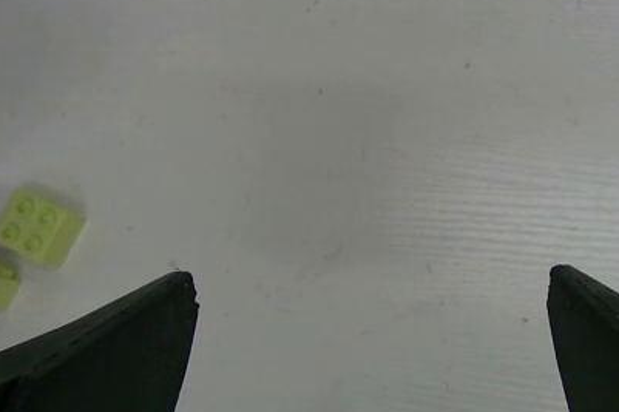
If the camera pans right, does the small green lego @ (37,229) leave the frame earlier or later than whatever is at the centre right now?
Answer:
earlier
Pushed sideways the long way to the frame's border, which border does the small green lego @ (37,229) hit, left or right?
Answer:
right
